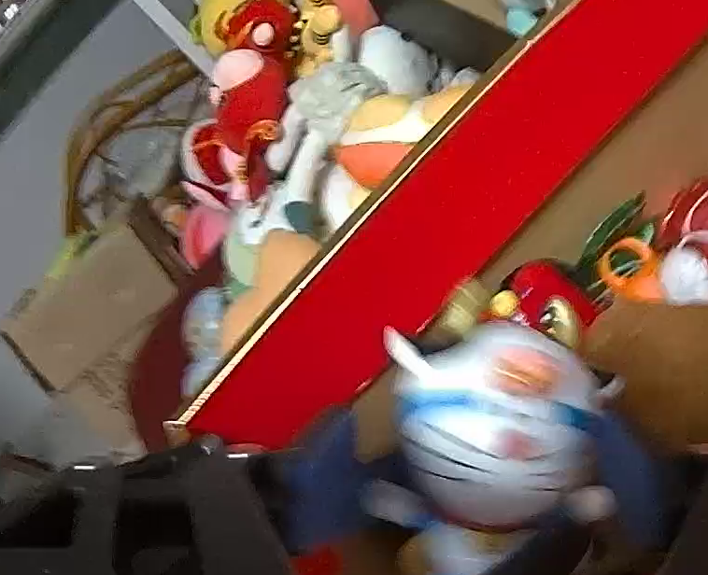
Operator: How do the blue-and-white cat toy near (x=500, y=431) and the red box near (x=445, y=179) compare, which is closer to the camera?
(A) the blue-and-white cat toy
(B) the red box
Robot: (A)
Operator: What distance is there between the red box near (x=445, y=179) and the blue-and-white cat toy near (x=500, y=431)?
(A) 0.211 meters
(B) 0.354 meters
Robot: (A)
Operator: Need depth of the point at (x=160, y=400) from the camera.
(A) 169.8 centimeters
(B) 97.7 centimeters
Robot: (B)
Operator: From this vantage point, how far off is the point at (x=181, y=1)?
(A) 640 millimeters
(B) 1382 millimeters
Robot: (B)
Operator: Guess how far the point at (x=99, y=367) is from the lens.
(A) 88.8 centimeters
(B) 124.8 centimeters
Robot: (B)
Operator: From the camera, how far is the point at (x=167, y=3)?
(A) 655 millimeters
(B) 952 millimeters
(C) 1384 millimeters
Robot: (C)
